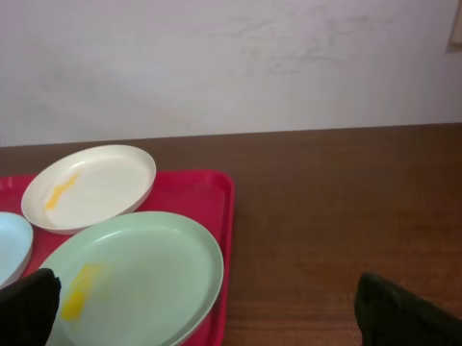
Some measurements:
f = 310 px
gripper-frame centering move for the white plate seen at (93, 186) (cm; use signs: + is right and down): -16.9, 14.3
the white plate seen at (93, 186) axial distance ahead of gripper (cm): 34.2
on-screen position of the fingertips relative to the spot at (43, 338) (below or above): above
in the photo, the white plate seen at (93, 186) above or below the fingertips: above
